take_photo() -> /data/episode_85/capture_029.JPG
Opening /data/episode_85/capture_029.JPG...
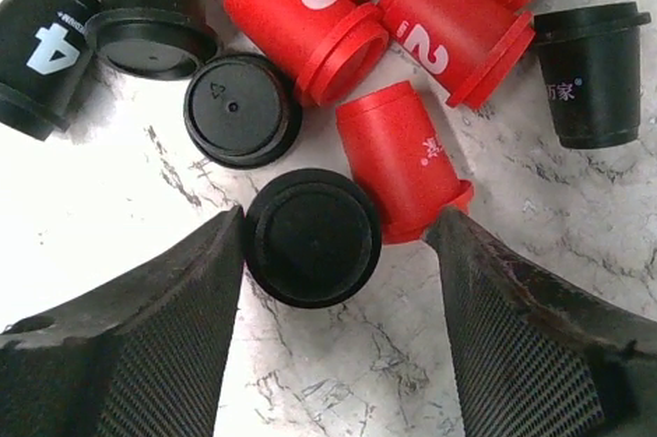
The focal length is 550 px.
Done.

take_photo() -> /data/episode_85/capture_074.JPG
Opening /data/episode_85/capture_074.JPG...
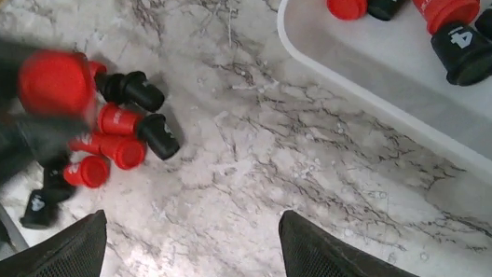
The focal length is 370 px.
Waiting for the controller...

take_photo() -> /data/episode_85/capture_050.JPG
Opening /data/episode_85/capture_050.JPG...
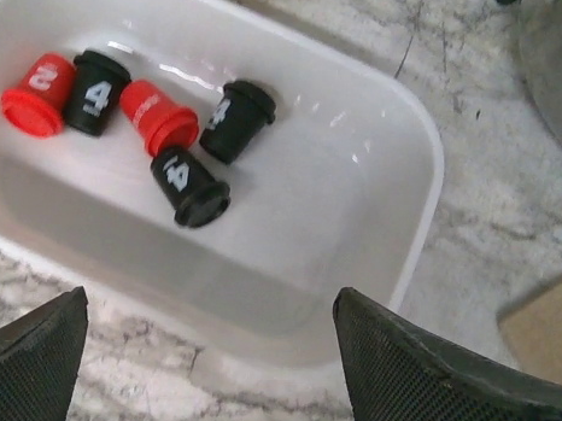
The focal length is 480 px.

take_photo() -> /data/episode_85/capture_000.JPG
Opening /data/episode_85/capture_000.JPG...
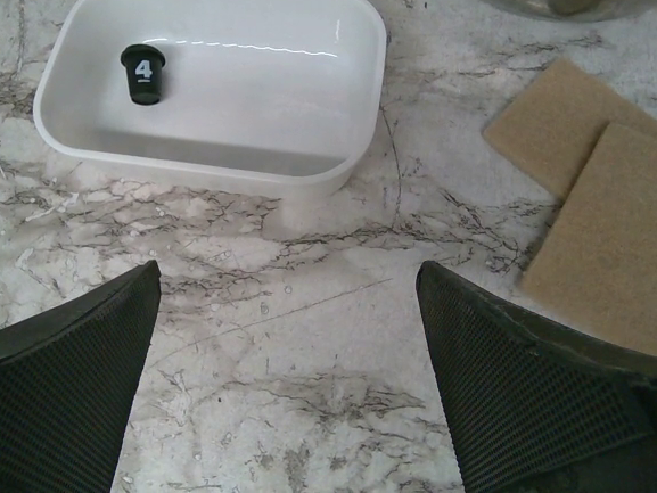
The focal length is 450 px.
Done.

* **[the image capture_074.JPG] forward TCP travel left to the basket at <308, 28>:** 235 mm
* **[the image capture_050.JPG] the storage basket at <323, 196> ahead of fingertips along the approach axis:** 130 mm
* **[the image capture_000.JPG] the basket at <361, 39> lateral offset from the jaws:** 56 mm right
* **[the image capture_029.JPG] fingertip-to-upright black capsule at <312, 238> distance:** 11 mm
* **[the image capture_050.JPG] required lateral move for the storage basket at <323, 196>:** Right
